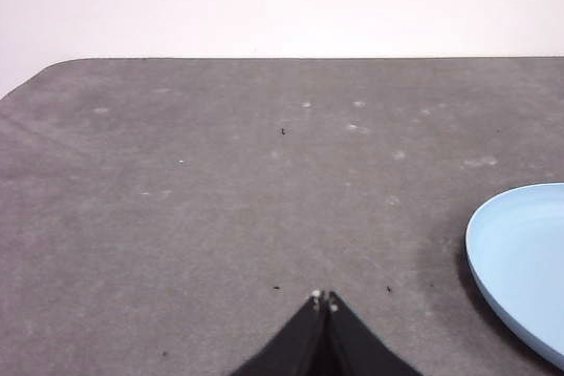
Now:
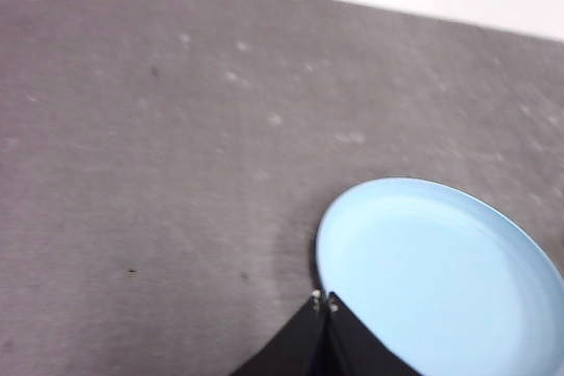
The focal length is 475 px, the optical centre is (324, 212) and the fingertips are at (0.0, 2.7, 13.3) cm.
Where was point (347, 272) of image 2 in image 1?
[506, 280]
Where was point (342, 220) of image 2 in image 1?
[489, 228]
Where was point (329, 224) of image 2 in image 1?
[475, 233]
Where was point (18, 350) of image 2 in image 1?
[175, 358]
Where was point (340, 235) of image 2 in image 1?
[489, 245]
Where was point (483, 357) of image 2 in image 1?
out of view
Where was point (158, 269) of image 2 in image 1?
[301, 285]
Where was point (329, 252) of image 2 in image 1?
[482, 260]
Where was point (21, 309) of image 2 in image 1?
[176, 323]
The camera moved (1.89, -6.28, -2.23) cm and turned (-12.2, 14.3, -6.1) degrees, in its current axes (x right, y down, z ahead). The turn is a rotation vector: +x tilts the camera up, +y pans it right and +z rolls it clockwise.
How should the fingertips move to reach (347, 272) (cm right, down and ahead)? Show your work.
Same point in image 1: (506, 280)
Lens distortion: small
Without the rotation = (506, 280) rotated by (12.2, -14.3, 6.1) degrees = (376, 189)
Shift in y = 189 − 272 = -83 px
Pixels from centre = 189 − 212 = -23 px
Depth = (focal length × move down − pixels from centre × move ahead) ÷ shift = (475 × (-6.28) − (-23) × (-2.23)) ÷ (-83) = (-2983 − 51.29) ÷ (-83) = -3034.29 ÷ (-83) = 36.6 cm
Right of the camera = (x − centre x) × depth ÷ focal length = (347 − 324) × 36.6 ÷ 475 = 1.8 cm
Down from the camera = (y − centre y) × depth ÷ focal length = (272 − 212) × 36.6 ÷ 475 = 4.6 cm
From the fingertips = (right, down, depth) − fingertips = (1.8, 4.6, 36.6) − (0.0, 2.7, 13.3) = (1.8, 1.9, 23.3) cm
Between the fingers? no
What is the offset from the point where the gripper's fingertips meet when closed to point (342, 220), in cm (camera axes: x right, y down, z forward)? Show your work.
Same point in image 1: (489, 228)
Lens distortion: small
Without the rotation = (489, 228) rotated by (12.2, -14.3, 6.1) degrees = (368, 138)
Shift in y = 138 − 220 = -82 px
Pixels from centre = 138 − 212 = -74 px
Depth = (focal length × move down − pixels from centre × move ahead) ÷ shift = (475 × (-6.28) − (-74) × (-2.23)) ÷ (-82) = (-2983 − 165.02) ÷ (-82) = -3148.02 ÷ (-82) = 38.4 cm
Right of the camera = (x − centre x) × depth ÷ focal length = (342 − 324) × 38.4 ÷ 475 = 1.5 cm
Down from the camera = (y − centre y) × depth ÷ focal length = (220 − 212) × 38.4 ÷ 475 = 0.6 cm
From the fingertips = (right, down, depth) − fingertips = (1.5, 0.6, 38.4) − (0.0, 2.7, 13.3) = (1.5, -2.1, 25.1) cm
Between the fingers? no
